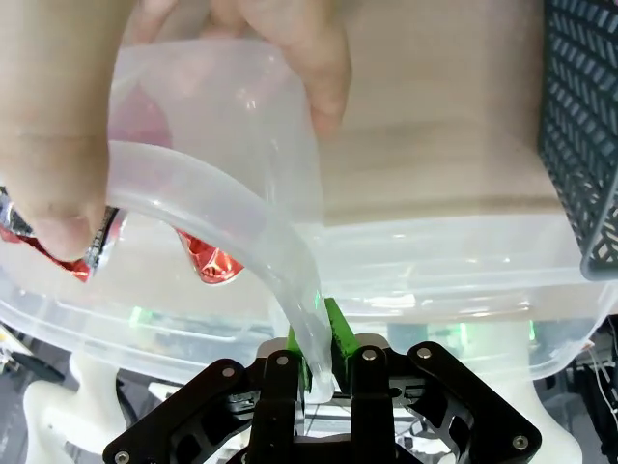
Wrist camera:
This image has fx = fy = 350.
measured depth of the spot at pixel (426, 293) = 15.8 inches.
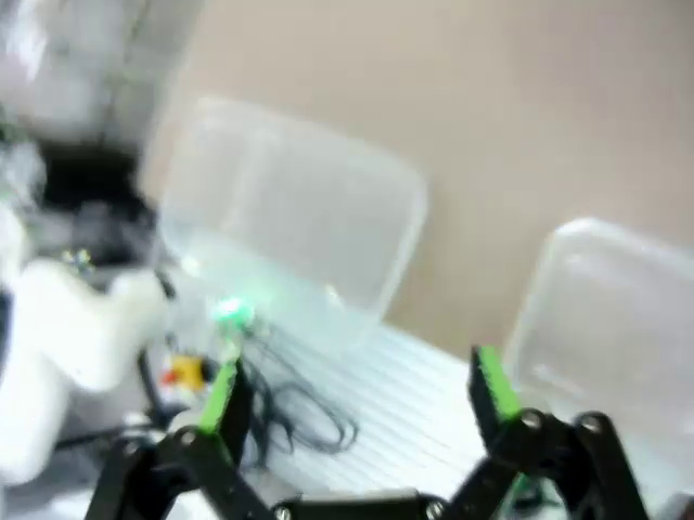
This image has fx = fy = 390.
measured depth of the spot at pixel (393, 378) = 25.3 inches.
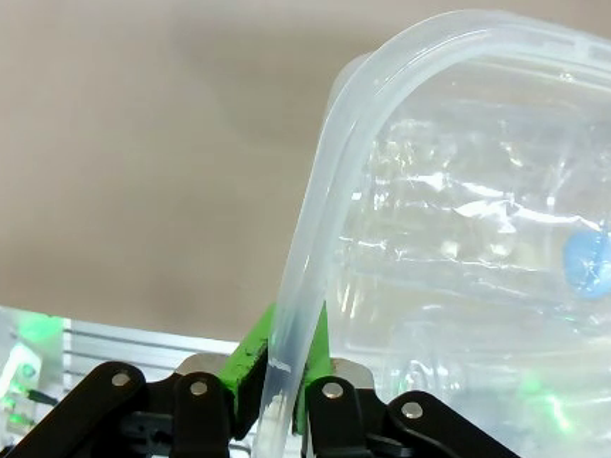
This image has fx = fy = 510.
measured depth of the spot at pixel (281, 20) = 12.4 inches.
